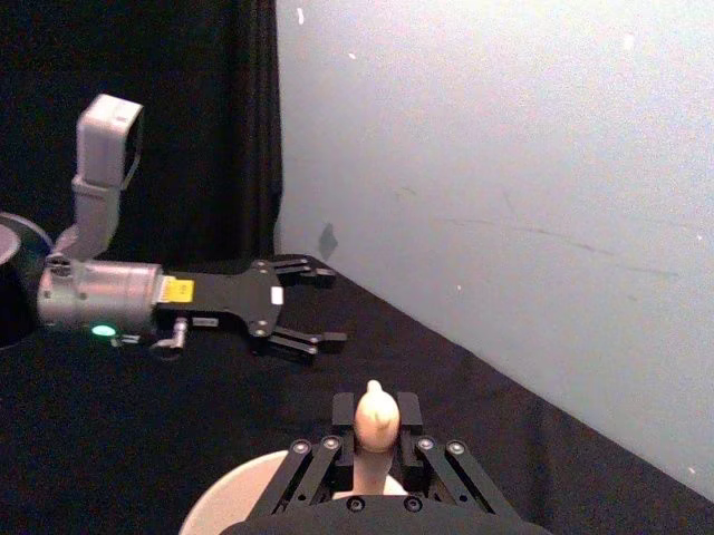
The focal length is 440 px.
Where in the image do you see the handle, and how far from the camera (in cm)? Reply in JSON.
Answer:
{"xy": [376, 418], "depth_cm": 14.4}

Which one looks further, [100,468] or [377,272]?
[377,272]

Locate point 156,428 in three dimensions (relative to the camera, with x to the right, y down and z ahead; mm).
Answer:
(-178, 145, 393)

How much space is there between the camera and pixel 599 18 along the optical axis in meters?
0.390

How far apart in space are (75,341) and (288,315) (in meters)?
0.264

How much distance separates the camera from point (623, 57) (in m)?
0.379

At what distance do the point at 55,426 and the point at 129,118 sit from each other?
298mm

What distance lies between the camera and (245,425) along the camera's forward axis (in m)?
0.406

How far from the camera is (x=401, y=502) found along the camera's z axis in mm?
98

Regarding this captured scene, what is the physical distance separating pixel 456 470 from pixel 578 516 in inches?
11.17

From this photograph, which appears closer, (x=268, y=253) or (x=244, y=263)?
(x=244, y=263)

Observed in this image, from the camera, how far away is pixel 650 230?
379mm

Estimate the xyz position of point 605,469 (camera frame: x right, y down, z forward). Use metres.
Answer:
(0.220, 0.178, 0.382)

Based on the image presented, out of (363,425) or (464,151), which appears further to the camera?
(464,151)

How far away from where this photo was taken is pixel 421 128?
23.41 inches

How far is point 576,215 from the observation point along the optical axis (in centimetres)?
43.3

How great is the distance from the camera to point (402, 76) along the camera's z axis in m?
0.612

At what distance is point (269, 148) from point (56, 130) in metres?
0.384
